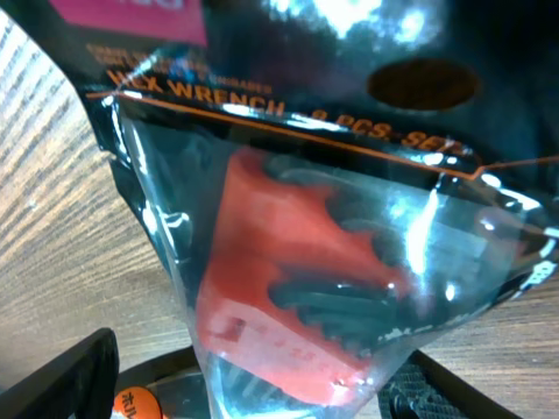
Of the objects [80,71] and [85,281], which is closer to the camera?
[80,71]

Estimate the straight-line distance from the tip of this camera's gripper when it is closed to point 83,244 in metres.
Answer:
0.052

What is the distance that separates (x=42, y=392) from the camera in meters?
0.059

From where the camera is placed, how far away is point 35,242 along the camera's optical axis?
106 mm

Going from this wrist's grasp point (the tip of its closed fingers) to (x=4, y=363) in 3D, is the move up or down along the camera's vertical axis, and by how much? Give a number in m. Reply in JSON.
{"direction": "down", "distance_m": 0.073}

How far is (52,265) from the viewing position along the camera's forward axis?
4.49 inches

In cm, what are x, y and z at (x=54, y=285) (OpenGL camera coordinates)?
(-7.9, -2.7, -12.5)

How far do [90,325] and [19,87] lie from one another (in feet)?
0.359

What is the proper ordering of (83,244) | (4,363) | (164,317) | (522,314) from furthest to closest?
(4,363)
(164,317)
(83,244)
(522,314)

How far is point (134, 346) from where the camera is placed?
0.150 m

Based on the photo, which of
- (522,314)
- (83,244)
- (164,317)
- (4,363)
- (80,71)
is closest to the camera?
(80,71)

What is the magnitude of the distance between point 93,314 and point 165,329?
1.21 inches

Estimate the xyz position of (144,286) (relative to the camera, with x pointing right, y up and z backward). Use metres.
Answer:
(-0.040, -0.023, -0.109)

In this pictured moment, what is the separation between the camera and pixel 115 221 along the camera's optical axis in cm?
8.8

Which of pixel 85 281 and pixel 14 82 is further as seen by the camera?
pixel 85 281

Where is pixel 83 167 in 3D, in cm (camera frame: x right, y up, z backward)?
(-4.2, 0.9, -7.6)

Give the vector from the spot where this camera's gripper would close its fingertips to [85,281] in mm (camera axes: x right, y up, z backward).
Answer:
(-54, 12, -22)

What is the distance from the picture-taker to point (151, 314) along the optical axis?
122 mm

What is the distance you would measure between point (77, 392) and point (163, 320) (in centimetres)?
5.4

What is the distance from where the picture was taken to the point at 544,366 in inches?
3.56

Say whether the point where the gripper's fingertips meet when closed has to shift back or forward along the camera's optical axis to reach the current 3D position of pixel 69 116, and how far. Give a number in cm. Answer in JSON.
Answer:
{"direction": "back", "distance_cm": 2.8}

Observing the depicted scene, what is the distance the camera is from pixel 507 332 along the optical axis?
84mm

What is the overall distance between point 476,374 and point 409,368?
35 mm

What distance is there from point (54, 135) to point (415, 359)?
85 mm

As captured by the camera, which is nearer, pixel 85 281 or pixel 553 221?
pixel 553 221

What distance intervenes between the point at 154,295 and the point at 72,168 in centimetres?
5.0

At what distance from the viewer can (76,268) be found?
0.112 m
